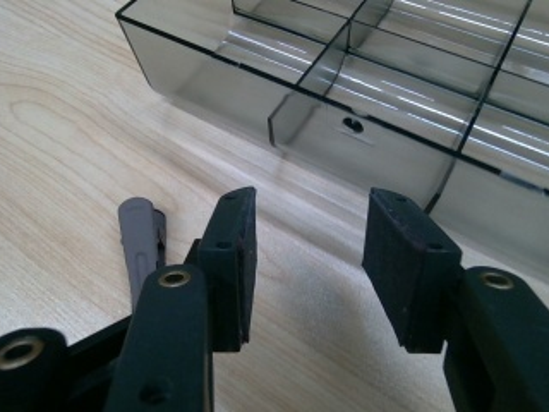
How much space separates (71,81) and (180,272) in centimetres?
15.2

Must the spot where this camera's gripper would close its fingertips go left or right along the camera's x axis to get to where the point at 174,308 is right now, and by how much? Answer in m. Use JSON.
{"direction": "left", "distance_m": 0.027}

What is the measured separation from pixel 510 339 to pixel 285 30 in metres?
0.174

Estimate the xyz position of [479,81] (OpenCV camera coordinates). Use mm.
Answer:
(90, -55, 161)

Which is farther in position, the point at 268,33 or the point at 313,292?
the point at 268,33

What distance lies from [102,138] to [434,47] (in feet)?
0.514

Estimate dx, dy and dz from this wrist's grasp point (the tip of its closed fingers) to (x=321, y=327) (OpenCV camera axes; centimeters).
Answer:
(0.4, 3.2, 0.7)

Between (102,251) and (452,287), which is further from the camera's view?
(102,251)

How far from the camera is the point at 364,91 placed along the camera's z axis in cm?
16.3

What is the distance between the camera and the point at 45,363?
0.053 metres

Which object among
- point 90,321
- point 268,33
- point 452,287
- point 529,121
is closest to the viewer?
point 452,287

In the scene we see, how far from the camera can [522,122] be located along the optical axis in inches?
5.92

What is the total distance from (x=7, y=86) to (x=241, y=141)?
0.396 ft

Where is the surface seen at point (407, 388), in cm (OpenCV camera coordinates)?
(3.9, 5.4, 10.9)

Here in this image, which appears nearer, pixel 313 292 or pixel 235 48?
pixel 313 292

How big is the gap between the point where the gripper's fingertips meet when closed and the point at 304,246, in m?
0.022

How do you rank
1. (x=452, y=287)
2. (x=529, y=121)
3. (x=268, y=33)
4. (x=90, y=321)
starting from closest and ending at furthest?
1. (x=452, y=287)
2. (x=90, y=321)
3. (x=529, y=121)
4. (x=268, y=33)

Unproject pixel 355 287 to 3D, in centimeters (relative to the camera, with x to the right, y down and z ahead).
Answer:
(2.7, 2.7, 12.5)

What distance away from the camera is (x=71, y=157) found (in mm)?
157

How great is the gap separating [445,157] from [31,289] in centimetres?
13.9

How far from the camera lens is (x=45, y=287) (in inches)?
5.10

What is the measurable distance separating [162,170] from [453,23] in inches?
6.14

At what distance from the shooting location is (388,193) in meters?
0.104

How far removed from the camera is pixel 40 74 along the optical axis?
18.3 cm

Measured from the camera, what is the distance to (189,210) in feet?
0.464

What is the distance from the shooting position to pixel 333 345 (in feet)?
0.381

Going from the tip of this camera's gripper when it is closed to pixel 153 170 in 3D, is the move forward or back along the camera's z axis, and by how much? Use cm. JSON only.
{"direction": "forward", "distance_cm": 3.9}
